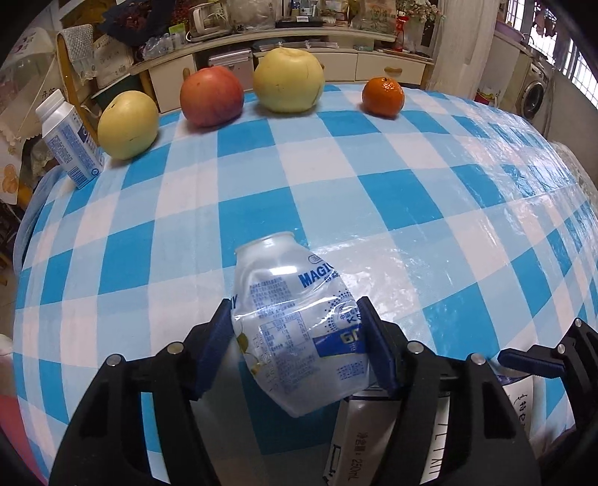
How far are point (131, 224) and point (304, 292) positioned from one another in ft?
0.511

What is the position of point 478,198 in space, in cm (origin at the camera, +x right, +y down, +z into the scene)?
(17.6, -4.4, 16.5)

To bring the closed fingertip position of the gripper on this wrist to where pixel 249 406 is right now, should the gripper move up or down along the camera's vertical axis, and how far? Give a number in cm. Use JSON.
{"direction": "down", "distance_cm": 5.0}

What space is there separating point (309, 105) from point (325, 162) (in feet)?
0.297

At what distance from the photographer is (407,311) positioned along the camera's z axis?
0.120 meters

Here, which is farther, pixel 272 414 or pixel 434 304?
pixel 434 304

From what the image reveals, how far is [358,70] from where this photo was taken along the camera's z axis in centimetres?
100.5

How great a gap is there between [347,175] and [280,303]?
0.390ft

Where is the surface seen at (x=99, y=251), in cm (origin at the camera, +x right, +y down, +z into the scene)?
(-16.9, 0.6, 14.4)

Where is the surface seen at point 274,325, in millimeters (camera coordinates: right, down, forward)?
(-10, 37, 99)

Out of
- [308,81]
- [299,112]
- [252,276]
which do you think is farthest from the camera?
[299,112]

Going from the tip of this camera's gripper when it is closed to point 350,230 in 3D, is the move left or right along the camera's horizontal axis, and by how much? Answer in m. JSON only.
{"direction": "right", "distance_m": 0.037}

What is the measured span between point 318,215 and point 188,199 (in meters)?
0.103

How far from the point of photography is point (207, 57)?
0.790 metres

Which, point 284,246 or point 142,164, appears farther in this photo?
point 142,164

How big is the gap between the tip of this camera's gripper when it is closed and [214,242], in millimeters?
66

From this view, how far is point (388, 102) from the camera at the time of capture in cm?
20.8

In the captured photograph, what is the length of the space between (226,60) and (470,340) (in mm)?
1247

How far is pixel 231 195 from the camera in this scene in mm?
167

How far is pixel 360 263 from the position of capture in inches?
5.38

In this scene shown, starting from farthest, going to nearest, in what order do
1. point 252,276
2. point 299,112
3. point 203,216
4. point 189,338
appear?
point 299,112 → point 203,216 → point 252,276 → point 189,338

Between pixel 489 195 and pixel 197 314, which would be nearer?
pixel 197 314

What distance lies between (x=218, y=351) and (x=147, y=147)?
0.796 ft

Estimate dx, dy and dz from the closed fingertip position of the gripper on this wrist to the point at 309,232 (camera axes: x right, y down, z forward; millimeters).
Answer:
(9, -43, 18)

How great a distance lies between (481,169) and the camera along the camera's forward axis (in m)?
0.187

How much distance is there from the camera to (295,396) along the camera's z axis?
83 millimetres

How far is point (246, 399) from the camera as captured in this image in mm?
98
